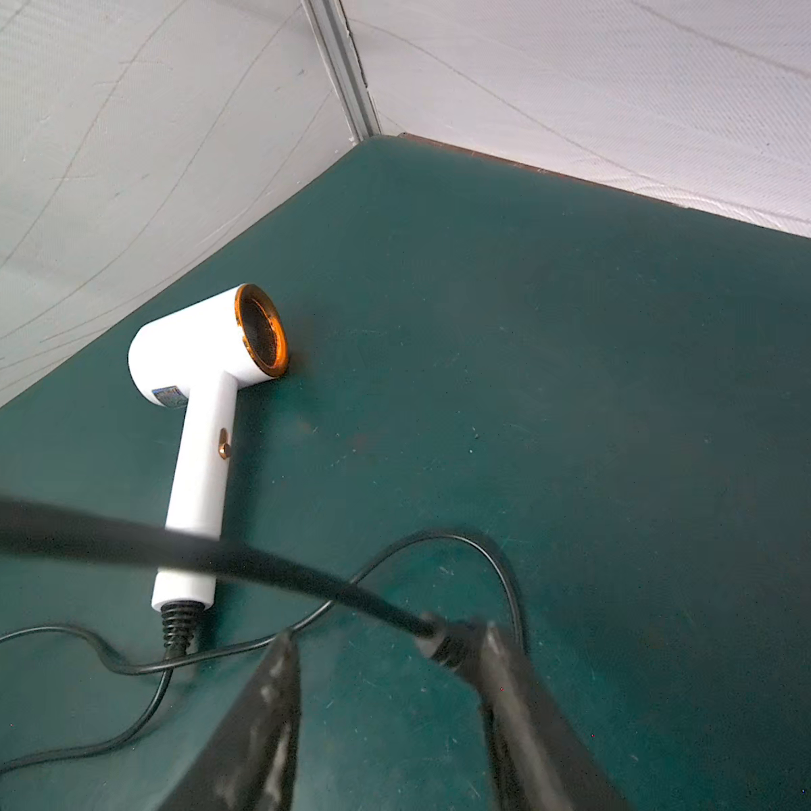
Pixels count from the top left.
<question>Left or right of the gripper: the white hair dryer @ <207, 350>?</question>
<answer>left</answer>
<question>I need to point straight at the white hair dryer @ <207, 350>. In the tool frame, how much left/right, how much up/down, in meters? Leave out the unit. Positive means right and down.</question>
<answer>(-0.144, 0.046)</answer>
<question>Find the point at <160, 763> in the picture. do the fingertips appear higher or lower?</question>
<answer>higher</answer>
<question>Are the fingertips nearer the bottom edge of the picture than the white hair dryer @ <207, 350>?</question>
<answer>yes</answer>
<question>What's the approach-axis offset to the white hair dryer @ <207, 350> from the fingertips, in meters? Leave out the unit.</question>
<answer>0.279</answer>
